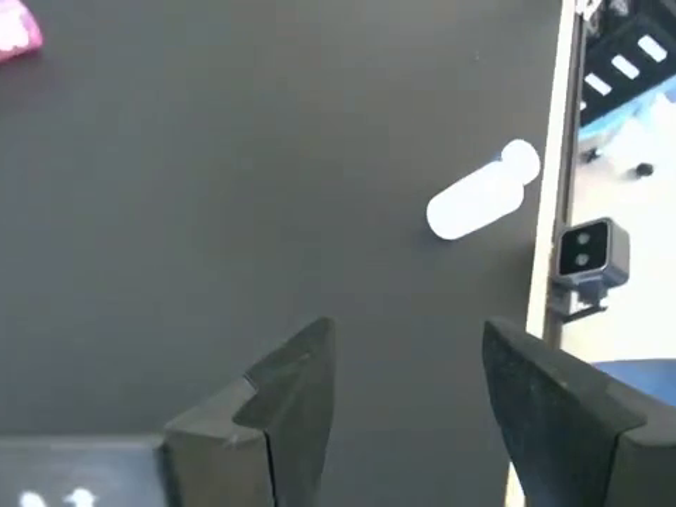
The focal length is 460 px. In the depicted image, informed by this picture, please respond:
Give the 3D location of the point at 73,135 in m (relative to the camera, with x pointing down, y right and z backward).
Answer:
(-0.059, -0.132, -0.237)

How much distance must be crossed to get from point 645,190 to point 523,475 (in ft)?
7.207

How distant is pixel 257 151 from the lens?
0.276 meters

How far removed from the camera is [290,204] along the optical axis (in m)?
0.276

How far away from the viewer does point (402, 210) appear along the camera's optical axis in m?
0.309

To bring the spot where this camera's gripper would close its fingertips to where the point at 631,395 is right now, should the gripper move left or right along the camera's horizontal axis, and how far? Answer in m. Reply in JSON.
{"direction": "right", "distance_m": 0.026}

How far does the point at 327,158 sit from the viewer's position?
295mm

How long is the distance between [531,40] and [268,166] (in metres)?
0.315

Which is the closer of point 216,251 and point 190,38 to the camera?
point 216,251

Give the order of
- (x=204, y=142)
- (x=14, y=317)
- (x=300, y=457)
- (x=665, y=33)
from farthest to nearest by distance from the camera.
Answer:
(x=665, y=33), (x=204, y=142), (x=14, y=317), (x=300, y=457)

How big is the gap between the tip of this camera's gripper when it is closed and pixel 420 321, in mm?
189

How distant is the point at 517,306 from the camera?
33.1 centimetres

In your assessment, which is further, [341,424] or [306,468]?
[341,424]

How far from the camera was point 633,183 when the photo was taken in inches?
71.50

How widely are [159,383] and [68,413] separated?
38mm

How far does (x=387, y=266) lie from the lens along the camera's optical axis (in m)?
0.293

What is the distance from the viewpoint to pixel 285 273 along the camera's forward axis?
0.264 meters

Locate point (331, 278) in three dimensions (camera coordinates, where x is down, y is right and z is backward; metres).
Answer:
(0.015, -0.003, -0.275)

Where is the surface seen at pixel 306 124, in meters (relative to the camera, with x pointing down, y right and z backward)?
(-0.082, -0.020, -0.295)

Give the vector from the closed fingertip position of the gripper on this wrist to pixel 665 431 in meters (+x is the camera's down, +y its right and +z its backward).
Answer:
(0.002, 0.024, 0.054)

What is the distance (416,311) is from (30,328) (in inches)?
8.06

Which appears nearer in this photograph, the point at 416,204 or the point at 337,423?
the point at 337,423

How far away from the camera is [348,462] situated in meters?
0.250

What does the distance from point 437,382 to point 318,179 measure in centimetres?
14.9

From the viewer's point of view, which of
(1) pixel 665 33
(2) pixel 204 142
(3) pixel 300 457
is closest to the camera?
(3) pixel 300 457

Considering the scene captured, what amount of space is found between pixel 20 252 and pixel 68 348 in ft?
0.159

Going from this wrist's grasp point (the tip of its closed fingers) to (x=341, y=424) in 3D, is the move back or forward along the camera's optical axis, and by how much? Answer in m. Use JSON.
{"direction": "forward", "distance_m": 0.146}
